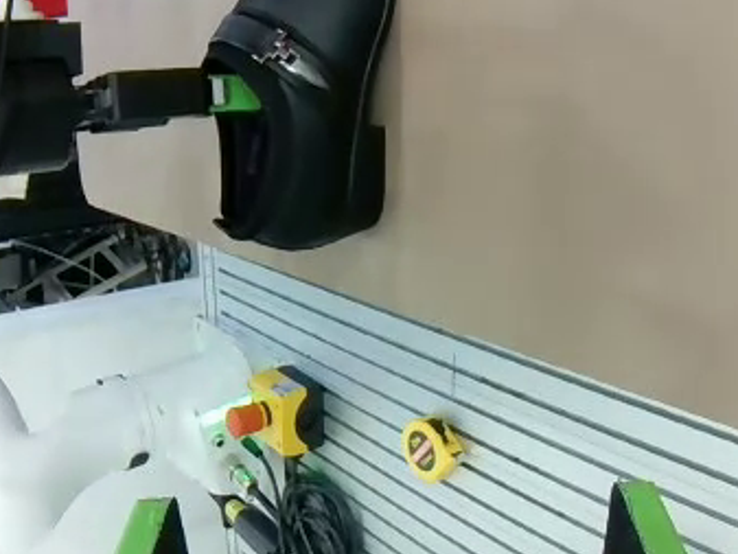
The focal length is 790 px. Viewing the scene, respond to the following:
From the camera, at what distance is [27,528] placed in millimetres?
782

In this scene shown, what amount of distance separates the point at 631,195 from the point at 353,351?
504 millimetres

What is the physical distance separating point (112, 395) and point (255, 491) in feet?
0.696

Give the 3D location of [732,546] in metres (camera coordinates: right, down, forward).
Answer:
(0.249, 0.185, 0.488)

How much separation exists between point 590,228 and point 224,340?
29.06 inches

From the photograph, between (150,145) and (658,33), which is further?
(150,145)

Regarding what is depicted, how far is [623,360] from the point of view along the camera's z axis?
14.98 inches

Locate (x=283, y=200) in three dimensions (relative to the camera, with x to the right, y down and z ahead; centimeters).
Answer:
(-5.1, -4.6, 47.3)

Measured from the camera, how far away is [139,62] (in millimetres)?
805

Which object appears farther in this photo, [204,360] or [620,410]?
[204,360]

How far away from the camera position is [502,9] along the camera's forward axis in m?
0.400

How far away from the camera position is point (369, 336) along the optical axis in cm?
80.0

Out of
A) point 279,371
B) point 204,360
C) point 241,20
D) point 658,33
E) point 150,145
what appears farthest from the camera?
point 204,360

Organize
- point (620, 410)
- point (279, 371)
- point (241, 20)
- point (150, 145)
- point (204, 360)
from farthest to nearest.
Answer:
point (204, 360) > point (279, 371) > point (150, 145) > point (620, 410) > point (241, 20)

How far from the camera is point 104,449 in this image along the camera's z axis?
2.922 ft

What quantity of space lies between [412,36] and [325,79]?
59 mm

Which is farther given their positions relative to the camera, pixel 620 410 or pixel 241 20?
pixel 620 410

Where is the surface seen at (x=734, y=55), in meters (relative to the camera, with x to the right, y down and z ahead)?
(0.152, -0.093, 0.301)

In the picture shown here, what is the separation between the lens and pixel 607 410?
0.567 meters

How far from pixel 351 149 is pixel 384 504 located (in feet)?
1.578

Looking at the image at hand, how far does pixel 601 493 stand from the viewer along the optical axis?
22.99 inches

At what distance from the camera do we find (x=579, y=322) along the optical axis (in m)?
0.399

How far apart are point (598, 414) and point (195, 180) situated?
0.422 meters
